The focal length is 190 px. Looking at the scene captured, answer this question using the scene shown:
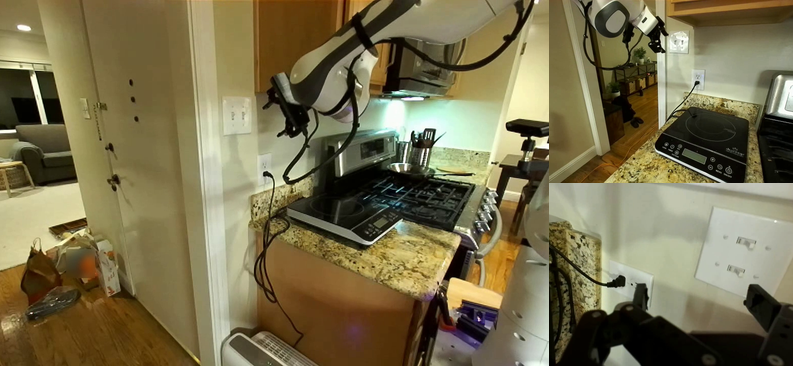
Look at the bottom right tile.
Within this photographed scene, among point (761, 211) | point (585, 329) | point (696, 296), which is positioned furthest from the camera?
point (696, 296)

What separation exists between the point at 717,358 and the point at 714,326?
0.297 m

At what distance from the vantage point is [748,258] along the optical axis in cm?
28.4

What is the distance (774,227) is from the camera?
10.12 inches

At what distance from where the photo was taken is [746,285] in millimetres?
299

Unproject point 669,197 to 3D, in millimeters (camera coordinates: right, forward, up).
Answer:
(-3, 316, 130)

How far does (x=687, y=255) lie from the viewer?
33.3 centimetres

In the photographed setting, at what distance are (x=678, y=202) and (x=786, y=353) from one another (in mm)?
283

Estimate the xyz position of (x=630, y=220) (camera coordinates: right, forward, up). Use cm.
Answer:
(-8.1, 36.9, 10.7)

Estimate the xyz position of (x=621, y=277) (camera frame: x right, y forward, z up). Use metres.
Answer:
(-0.115, 0.425, -0.006)

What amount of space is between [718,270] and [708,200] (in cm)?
11.0

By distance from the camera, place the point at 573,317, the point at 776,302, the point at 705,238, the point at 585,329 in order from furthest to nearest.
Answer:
the point at 573,317 → the point at 705,238 → the point at 776,302 → the point at 585,329

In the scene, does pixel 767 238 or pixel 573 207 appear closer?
pixel 767 238

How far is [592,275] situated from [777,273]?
1.271 ft

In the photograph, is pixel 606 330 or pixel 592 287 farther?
pixel 592 287

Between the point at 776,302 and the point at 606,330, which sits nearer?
the point at 606,330

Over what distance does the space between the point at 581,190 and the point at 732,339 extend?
0.449 metres

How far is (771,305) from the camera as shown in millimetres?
129

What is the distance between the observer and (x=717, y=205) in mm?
284

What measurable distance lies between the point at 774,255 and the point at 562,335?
59.3cm

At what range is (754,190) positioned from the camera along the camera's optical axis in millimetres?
244

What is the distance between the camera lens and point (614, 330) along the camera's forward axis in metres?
0.111

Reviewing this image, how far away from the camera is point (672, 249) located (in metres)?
0.344
